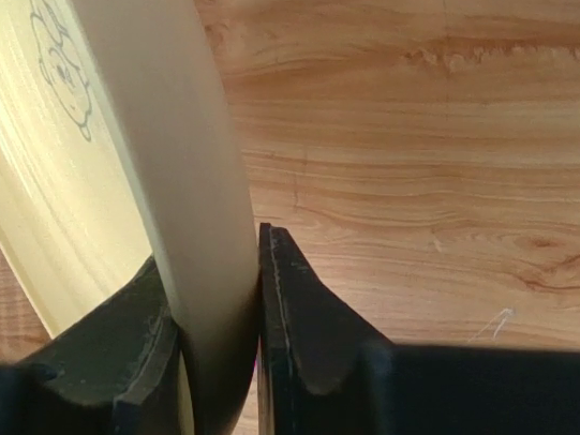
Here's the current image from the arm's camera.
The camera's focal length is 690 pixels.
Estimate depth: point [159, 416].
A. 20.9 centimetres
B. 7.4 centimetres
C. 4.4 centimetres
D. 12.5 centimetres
B. 7.4 centimetres
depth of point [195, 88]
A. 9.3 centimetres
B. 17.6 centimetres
A. 9.3 centimetres
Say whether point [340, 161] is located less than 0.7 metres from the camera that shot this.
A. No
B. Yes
B. Yes
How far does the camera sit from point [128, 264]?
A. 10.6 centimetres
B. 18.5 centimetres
B. 18.5 centimetres
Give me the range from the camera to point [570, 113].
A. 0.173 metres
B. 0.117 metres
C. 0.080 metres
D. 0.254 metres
D. 0.254 metres
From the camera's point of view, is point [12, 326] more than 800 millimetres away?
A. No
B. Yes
A. No
